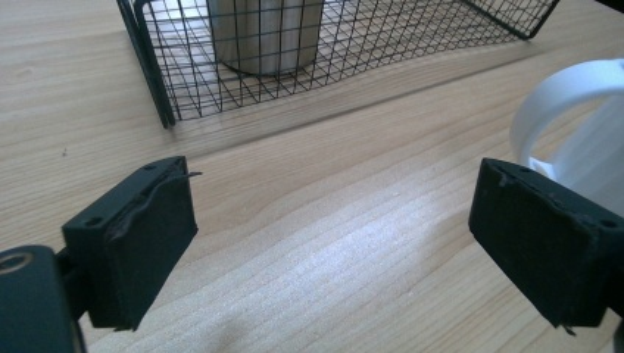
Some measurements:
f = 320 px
From where the camera is, is the surface at (168, 222) the more distant one compared to the surface at (330, 302)? True or false? -> false
Report the depth value at the surface at (490, 272). Give it in cm. Leave out the unit. -> 16.5
hey which is further back, the surface at (499, 171) or the surface at (433, 65) -> surface at (433, 65)
Quick one: depth of the surface at (340, 96)? Give it in cm. Leave out the unit. -> 24.2
From the viewpoint of this shot, is the surface at (40, 234) under 30cm away? True or false? -> true
How far are the surface at (168, 222) and the surface at (330, 302) from each other? Give it in cm. Leave out the unit. -> 9.7
